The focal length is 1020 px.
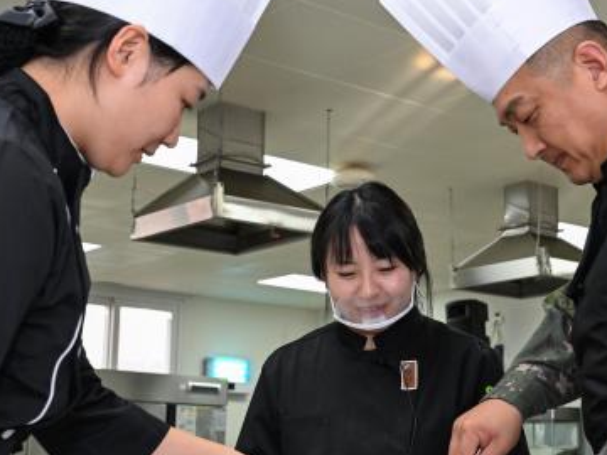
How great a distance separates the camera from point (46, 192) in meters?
1.01

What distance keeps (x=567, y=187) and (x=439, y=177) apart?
3.09 feet

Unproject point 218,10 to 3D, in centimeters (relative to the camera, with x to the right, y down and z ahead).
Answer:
(-12, -30, 142)

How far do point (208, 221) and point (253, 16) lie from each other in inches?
135

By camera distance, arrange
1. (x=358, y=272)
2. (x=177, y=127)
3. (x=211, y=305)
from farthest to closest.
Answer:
(x=211, y=305), (x=358, y=272), (x=177, y=127)

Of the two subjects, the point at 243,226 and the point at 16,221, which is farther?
the point at 243,226

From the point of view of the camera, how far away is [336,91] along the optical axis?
5089mm

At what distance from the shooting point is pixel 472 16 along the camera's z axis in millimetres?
1708

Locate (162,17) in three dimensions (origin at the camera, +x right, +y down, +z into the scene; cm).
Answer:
(-17, -26, 129)

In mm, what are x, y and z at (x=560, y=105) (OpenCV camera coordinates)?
(392, -186, 1544)

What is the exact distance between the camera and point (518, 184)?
6.63 meters

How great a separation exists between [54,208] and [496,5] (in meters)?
0.90

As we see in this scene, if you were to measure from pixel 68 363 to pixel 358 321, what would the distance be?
3.63ft

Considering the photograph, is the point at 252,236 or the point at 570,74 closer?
the point at 570,74

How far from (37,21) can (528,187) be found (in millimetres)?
5708

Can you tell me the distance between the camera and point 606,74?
1.52 meters

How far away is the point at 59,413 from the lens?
1.19 meters

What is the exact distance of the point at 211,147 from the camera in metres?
5.37

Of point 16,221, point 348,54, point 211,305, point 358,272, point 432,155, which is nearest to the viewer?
point 16,221

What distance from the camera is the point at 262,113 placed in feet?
17.8

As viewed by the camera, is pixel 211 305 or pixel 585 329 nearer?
pixel 585 329

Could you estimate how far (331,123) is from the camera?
557 centimetres

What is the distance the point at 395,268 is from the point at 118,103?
43.3 inches
